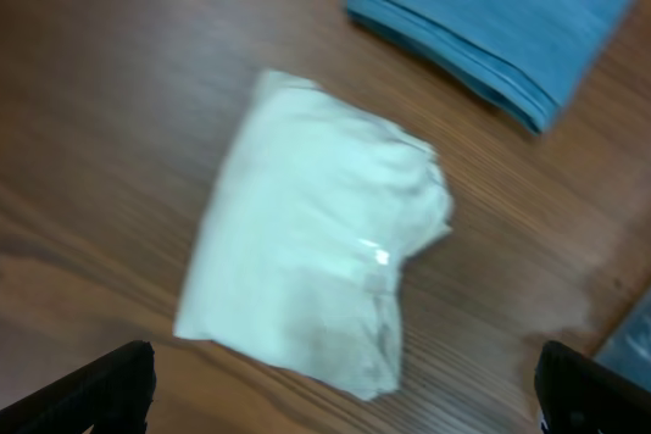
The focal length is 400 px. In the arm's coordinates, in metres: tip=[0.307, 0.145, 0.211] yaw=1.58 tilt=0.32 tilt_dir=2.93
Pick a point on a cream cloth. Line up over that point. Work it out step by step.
Cream cloth: at (317, 274)
Going straight down, the gripper lands at: (328, 236)
Gap right in the image ~ -0.007 m
Gap up in the image ~ -0.025 m
Image right, in the arm's axes = (cos(yaw), sin(yaw)) = (cos(1.58), sin(1.58)) = (-0.009, 1.000)
Image up, in the arm's axes = (-sin(yaw), cos(yaw)) = (-1.000, -0.009)
Move = gap right * image right + gap up * image up = -0.007 * (-0.009, 1.000) + (-0.025) * (-1.000, -0.009) = (0.025, -0.007) m
Target = tip + move = (0.307, 0.145) + (0.025, -0.007) = (0.332, 0.138) m
Length of the move = sqrt(0.025**2 + (-0.007)**2) = 0.026 m
Lined up before moving (within 0.02 m)? 0.026 >= 0.02, so no
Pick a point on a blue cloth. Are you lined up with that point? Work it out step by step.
Blue cloth: at (494, 43)
Going straight down, the gripper lands at: (328, 236)
Gap right in the image ~ 0.109 m
Gap up in the image ~ 0.127 m
Image right, in the arm's axes = (cos(yaw), sin(yaw)) = (cos(1.58), sin(1.58)) = (-0.009, 1.000)
Image up, in the arm's axes = (-sin(yaw), cos(yaw)) = (-1.000, -0.009)
Move = gap right * image right + gap up * image up = 0.109 * (-0.009, 1.000) + 0.127 * (-1.000, -0.009) = (-0.128, 0.108) m
Target = tip + move = (0.307, 0.145) + (-0.128, 0.108) = (0.179, 0.253) m
Length of the move = sqrt((-0.128)**2 + 0.108**2) = 0.167 m
Lined up (within 0.02 m)? 0.167 >= 0.02, so no
